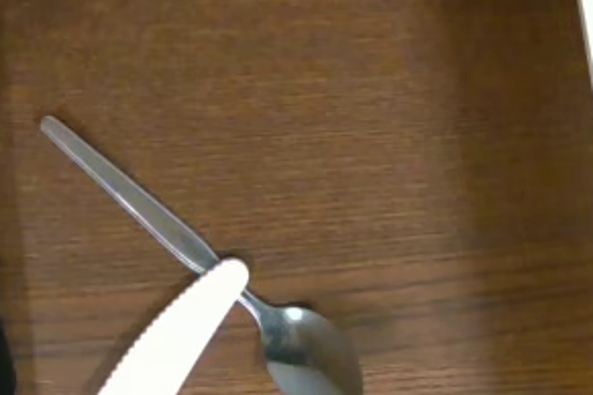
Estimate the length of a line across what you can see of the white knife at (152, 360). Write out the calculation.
True size ≈ 2.0 cm
Opposite edges: (130, 347), (182, 379)
Size in the image = √((182 - 130)² + (379 - 347)²) = 61 px
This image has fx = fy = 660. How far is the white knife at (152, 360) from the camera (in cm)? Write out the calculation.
Distance from the camera = focal length · true size / size in the image = 660 · 2.0 / 61 = 21.6 cm
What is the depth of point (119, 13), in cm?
23.1
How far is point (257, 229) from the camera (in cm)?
22.7
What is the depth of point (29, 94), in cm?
22.7
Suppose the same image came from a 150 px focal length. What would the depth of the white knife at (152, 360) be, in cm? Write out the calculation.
Distance from the camera = focal length · true size / size in the image = 150 · 2.0 / 61 = 4.9 cm
